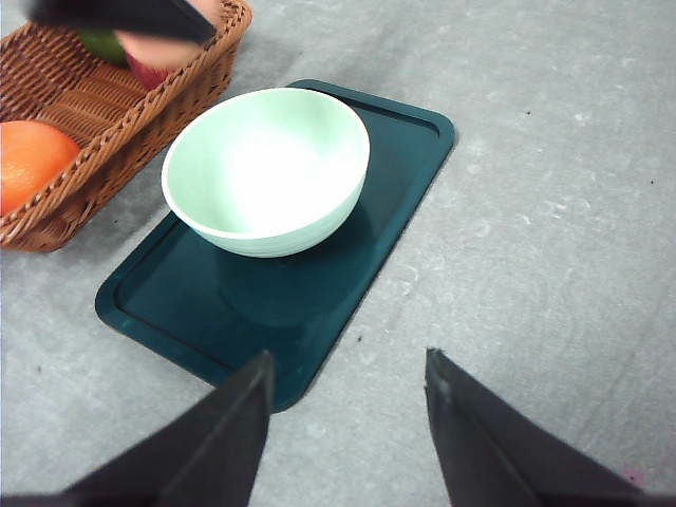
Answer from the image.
Question: Along the viewing direction, how far away is the wicker basket at (95, 101)? No need to be exact.
Answer: 447 millimeters

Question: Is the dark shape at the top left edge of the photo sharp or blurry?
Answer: Blurry

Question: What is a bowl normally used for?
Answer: Holding or serving food

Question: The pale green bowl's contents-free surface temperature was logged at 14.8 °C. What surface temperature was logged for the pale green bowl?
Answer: The logged surface temperature was 14.8 °C.

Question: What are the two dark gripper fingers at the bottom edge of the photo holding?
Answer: They are open and holding nothing.

